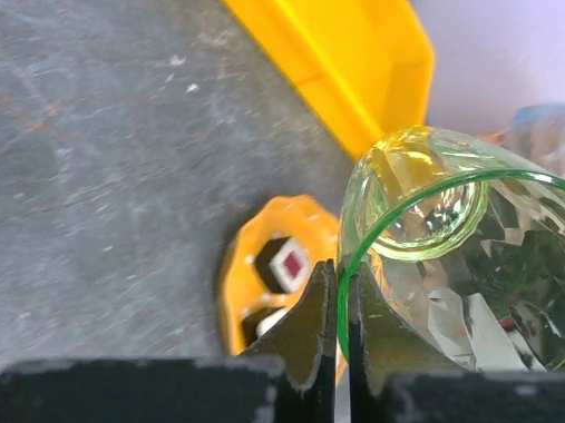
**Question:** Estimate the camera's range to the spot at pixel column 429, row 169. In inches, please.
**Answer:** Approximately 5.1 in.

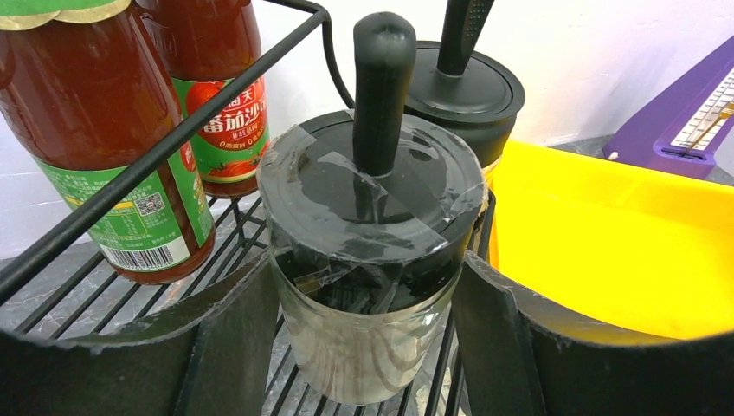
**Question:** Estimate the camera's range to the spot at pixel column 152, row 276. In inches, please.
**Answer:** Approximately 7.1 in.

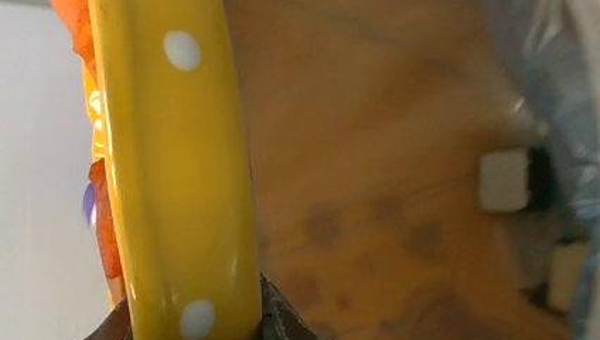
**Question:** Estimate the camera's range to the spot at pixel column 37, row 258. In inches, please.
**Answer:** Approximately 24.7 in.

